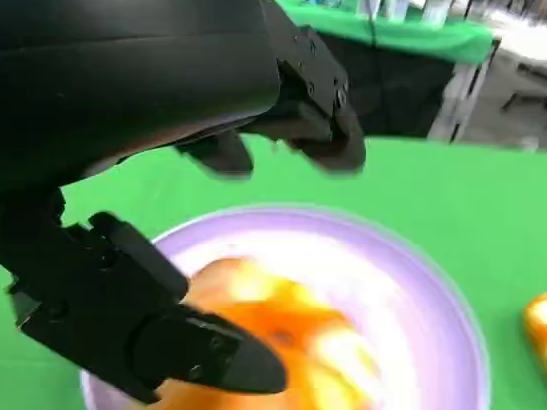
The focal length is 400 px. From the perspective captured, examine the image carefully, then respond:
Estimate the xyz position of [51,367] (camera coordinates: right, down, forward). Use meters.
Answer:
(-0.108, 0.080, 0.192)

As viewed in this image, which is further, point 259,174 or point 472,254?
point 259,174

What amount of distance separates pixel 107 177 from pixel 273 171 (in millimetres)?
149

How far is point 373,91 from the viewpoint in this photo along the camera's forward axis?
2.842 feet

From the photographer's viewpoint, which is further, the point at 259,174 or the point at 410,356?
the point at 259,174

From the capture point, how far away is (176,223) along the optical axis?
11.81 inches

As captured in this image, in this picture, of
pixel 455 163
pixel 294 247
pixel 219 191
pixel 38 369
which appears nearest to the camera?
pixel 38 369

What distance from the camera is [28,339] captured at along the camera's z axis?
205 millimetres

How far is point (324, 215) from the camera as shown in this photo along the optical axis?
284 millimetres

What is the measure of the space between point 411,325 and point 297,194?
0.162 meters

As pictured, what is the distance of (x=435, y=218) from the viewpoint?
1.096 feet

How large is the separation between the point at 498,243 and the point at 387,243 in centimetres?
11.7

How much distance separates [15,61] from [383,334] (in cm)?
21.3

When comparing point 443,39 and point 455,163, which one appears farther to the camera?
point 443,39

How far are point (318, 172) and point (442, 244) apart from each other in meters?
0.137

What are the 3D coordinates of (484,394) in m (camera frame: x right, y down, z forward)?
(0.094, 0.084, 0.168)

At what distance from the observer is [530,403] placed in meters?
0.193

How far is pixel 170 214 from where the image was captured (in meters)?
0.310

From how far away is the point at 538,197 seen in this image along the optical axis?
1.251 ft

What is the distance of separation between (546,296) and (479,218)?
4.63 inches

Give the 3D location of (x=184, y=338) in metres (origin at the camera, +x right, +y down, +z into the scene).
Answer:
(-0.021, 0.031, 0.092)

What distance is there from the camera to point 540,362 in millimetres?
215

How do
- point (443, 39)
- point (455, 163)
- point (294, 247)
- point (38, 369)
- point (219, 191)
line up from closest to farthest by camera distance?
1. point (38, 369)
2. point (294, 247)
3. point (219, 191)
4. point (455, 163)
5. point (443, 39)
